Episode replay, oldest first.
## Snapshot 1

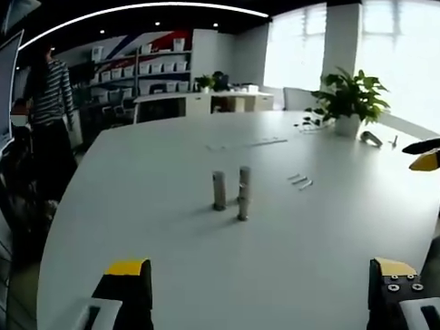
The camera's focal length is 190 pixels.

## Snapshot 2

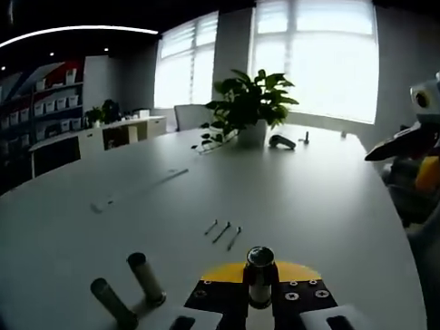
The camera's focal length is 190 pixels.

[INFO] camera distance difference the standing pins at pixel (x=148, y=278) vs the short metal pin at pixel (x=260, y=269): 0.07m
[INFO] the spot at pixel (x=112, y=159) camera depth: 0.72m
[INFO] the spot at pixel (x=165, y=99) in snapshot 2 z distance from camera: 3.88m
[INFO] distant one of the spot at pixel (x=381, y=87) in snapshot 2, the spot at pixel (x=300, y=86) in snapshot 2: The spot at pixel (x=300, y=86) in snapshot 2
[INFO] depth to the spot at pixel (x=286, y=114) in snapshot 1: 1.21m
